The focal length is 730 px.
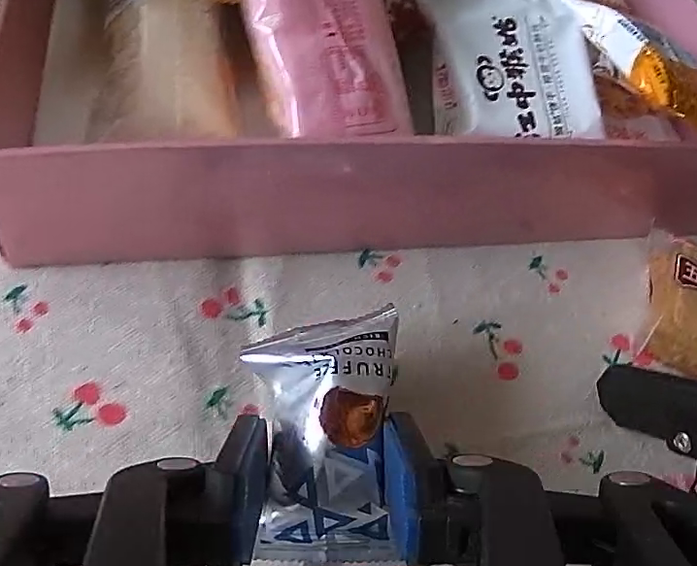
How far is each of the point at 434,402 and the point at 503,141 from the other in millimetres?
68

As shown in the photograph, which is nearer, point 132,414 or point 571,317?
point 132,414

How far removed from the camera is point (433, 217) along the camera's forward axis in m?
0.196

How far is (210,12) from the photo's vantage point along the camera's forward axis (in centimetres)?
21.9

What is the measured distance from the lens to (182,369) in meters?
0.173

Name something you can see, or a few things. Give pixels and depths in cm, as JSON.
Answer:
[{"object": "silver chocolate packet", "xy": [323, 447], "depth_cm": 13.8}, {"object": "pink box", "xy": [379, 207], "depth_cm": 18.7}]

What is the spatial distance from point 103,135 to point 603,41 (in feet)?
0.495

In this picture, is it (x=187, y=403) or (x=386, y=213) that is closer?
(x=187, y=403)

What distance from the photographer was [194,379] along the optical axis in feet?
0.565

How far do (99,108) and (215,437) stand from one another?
0.101 metres

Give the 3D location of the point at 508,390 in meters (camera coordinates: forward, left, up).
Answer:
(0.187, -0.042, -0.029)

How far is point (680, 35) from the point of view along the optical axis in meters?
0.254

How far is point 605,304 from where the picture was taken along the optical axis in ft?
0.688

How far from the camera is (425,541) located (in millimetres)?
101

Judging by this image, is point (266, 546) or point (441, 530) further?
point (266, 546)

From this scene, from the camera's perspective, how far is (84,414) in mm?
162

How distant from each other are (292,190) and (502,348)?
71 mm

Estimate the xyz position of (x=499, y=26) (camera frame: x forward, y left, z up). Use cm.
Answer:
(21.1, -4.7, 7.9)
